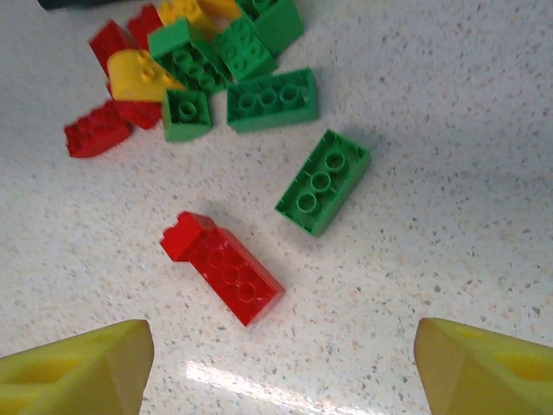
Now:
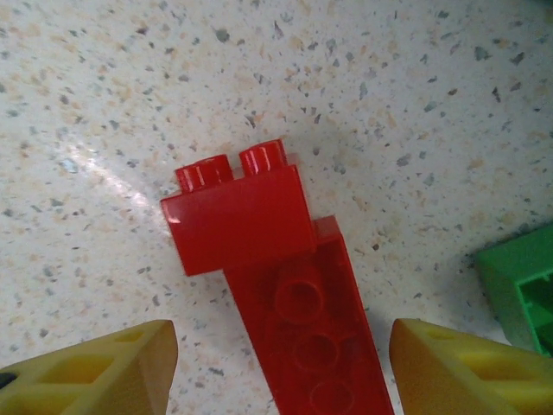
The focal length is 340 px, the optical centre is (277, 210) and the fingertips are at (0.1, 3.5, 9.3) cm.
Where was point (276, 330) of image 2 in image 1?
[213, 273]
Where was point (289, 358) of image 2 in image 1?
[223, 282]
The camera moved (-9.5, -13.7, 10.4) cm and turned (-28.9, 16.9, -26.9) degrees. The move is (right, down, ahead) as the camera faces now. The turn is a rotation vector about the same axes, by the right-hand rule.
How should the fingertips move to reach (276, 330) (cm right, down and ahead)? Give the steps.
Match in image 1: (213, 273)
Lens distortion: small
With the camera's turn undone = (213, 273) rotated by (28.9, -16.9, 26.9) degrees = (111, 28)
Disparity in y = 28 - 330 = -302 px
Pixels from centre = 28 - 210 = -182 px
Depth = (focal length * move down - pixels from centre * move ahead) / disparity = (340 * (-13.7) - (-182) * 10.4) / (-302) = (-4658 - (-1892.8)) / (-302) = -2765.2 / (-302) = 9.2 cm
Right of the camera = (x - centre x) * depth / focal length = (276 - 277) * 9.2 / 340 = 0.0 cm
Down from the camera = (y - centre y) * depth / focal length = (330 - 210) * 9.2 / 340 = 3.2 cm
Offset = (right, down, depth) - fingertips = (0.0, 3.2, 9.2) - (0.1, 3.5, 9.3) = (-0.1, -0.3, -0.1) cm
Between the fingers? yes
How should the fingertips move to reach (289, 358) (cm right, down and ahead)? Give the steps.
Match in image 1: (223, 282)
Lens distortion: small
With the camera's turn undone = (223, 282) rotated by (28.9, -16.9, 26.9) degrees = (120, 45)
Disparity in y = 45 - 358 = -313 px
Pixels from centre = 45 - 210 = -165 px
Depth = (focal length * move down - pixels from centre * move ahead) / disparity = (340 * (-13.7) - (-165) * 10.4) / (-313) = (-4658 - (-1716)) / (-313) = -2942 / (-313) = 9.4 cm
Right of the camera = (x - centre x) * depth / focal length = (289 - 277) * 9.4 / 340 = 0.3 cm
Down from the camera = (y - centre y) * depth / focal length = (358 - 210) * 9.4 / 340 = 4.1 cm
Offset = (right, down, depth) - fingertips = (0.3, 4.1, 9.4) - (0.1, 3.5, 9.3) = (0.2, 0.6, 0.1) cm
Between the fingers? yes
